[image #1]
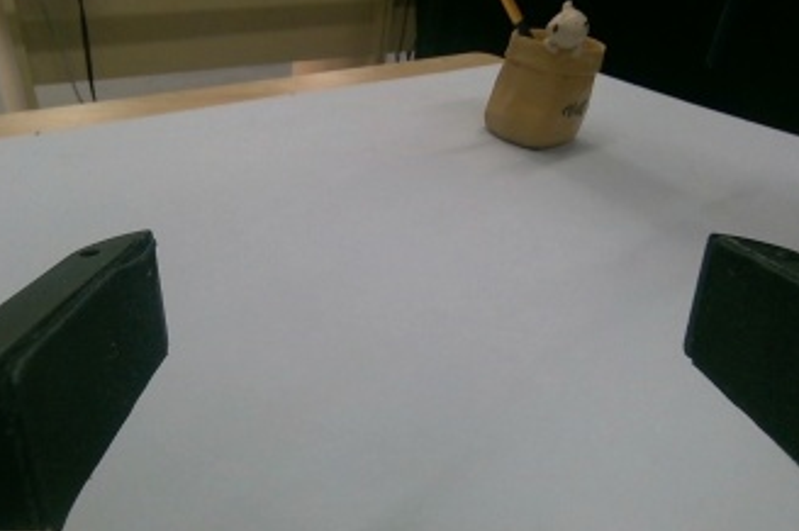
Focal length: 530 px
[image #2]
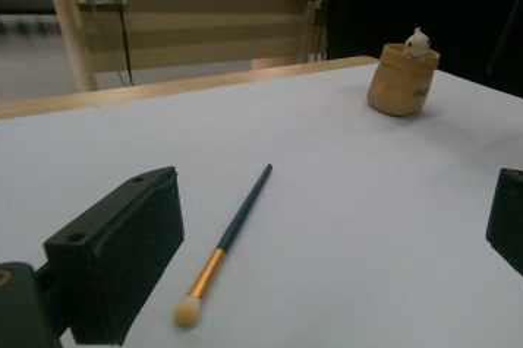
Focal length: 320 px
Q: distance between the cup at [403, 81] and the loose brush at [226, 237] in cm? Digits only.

30.2

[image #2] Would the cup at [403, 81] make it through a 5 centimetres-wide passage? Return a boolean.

false

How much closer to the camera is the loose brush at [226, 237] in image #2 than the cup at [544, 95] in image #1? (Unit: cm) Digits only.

19.3

